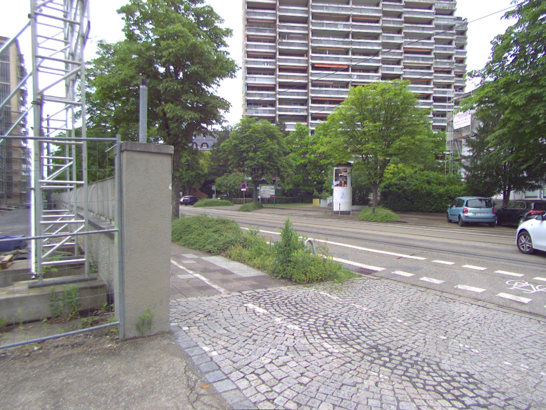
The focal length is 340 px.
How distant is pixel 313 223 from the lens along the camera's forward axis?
18.2 meters

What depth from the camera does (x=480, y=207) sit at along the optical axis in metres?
18.2

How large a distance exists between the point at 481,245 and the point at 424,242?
1.60 metres

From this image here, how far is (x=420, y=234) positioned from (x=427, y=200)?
15.4m

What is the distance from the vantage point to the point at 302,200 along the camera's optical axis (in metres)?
52.4

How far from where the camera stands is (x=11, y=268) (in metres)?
5.32

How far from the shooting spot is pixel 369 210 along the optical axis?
23649 millimetres

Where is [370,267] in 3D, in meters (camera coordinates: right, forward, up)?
(2.33, 8.07, -1.42)

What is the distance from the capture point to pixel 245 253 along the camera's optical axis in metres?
8.50

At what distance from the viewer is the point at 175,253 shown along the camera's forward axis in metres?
8.87

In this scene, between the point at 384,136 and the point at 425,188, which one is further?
the point at 425,188

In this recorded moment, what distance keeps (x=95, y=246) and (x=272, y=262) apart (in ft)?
11.2

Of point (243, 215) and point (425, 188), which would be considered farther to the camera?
point (425, 188)

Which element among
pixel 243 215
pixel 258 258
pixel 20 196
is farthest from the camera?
pixel 243 215

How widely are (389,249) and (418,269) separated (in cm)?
244

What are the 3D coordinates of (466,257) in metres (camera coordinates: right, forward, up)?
(4.97, 8.76, -1.29)

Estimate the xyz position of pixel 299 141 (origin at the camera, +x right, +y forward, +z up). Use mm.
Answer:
(3923, 49654, 9023)

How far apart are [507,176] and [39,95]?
26.6 metres

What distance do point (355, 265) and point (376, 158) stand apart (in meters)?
19.1

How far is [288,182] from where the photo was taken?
51.8 meters

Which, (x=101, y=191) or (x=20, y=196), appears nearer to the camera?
(x=20, y=196)

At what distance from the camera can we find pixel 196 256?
8.57 m

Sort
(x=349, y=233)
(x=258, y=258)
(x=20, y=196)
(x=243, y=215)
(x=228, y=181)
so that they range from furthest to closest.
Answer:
(x=228, y=181)
(x=243, y=215)
(x=349, y=233)
(x=258, y=258)
(x=20, y=196)
